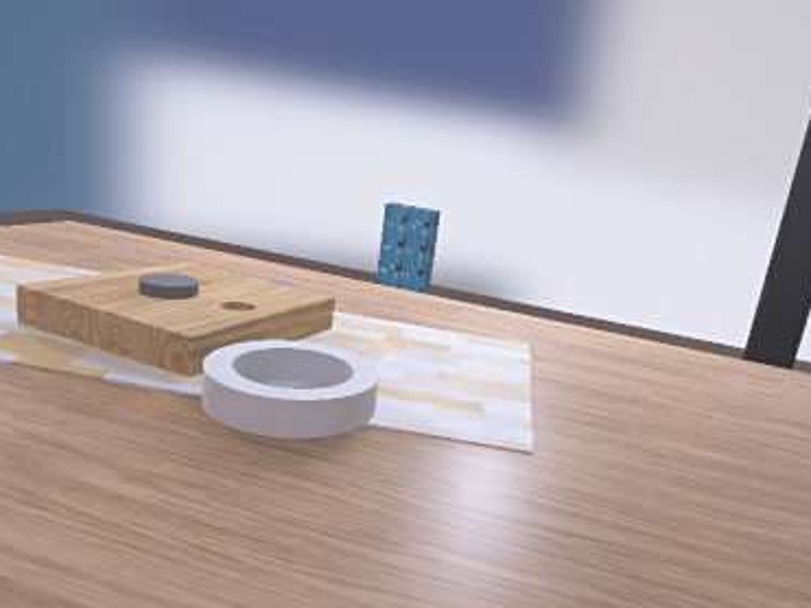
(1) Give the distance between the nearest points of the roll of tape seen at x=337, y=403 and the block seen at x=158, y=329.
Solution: 1.9 centimetres
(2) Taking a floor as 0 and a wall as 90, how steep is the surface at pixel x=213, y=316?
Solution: 2 deg
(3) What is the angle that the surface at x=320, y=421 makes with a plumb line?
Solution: 0 deg
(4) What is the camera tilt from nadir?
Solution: 76 deg
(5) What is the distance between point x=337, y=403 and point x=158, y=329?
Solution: 14.8 centimetres
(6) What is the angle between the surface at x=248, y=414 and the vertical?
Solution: 0 deg
